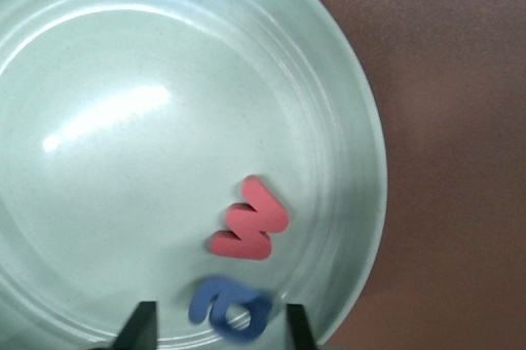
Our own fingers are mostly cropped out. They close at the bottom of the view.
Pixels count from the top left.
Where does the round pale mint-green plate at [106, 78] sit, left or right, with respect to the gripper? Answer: left
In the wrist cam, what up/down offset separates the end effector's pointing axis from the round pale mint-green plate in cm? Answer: up: 10.5 centimetres
